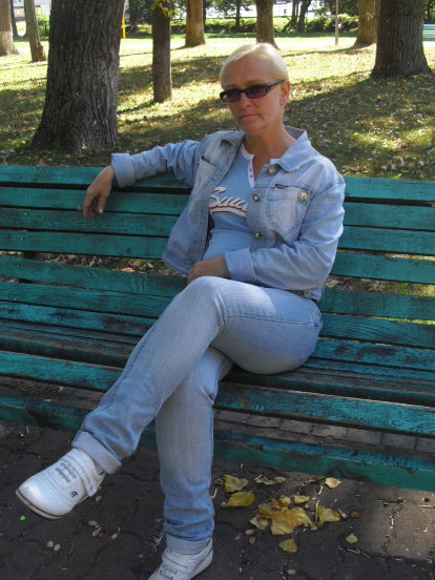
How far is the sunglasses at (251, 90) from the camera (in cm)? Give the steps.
Opposite edges: (219, 93), (283, 82)
Real size ≈ 17.7 cm
Apparent size = √((283 − 219)² + (93 − 82)²) = 65 px
Focal length ≈ 700 px
Distance from the camera = focal length × real size ÷ apparent size = 700 × 17.7 ÷ 65 = 190.6 cm
